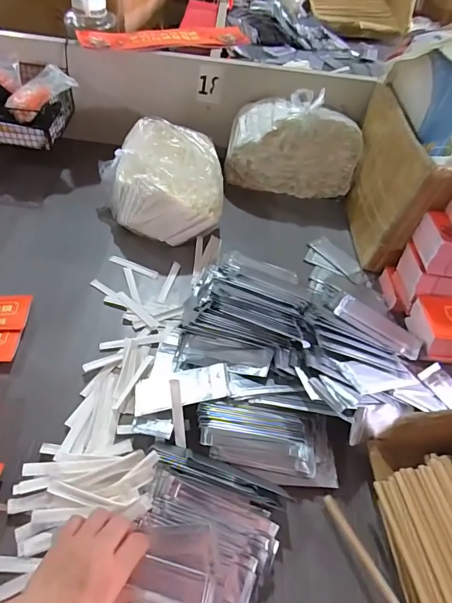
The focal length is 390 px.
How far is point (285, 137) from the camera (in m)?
0.751
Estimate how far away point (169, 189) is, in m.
0.685
